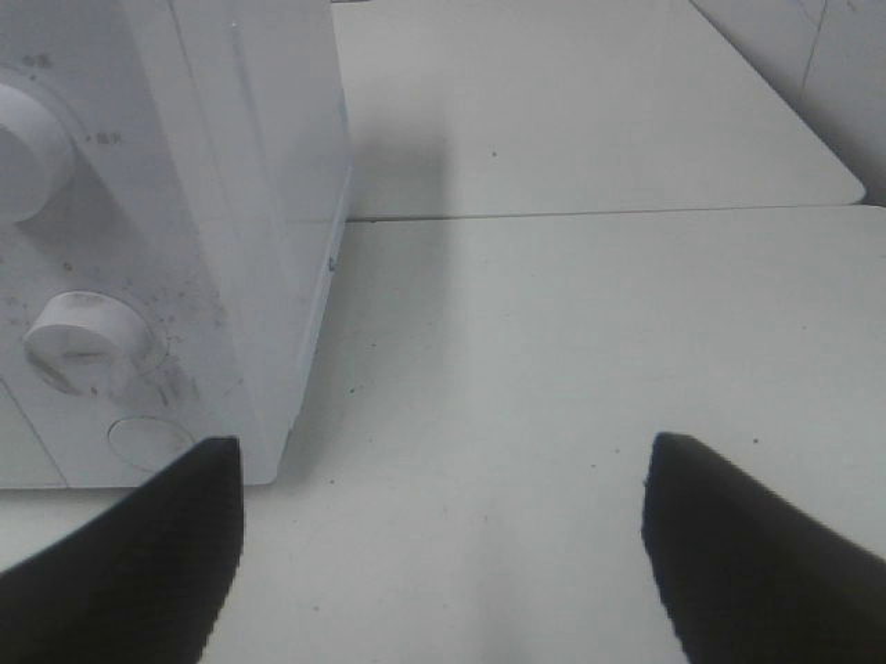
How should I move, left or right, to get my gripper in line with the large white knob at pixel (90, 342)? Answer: left
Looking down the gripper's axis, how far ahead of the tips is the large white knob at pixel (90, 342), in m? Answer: 0.115
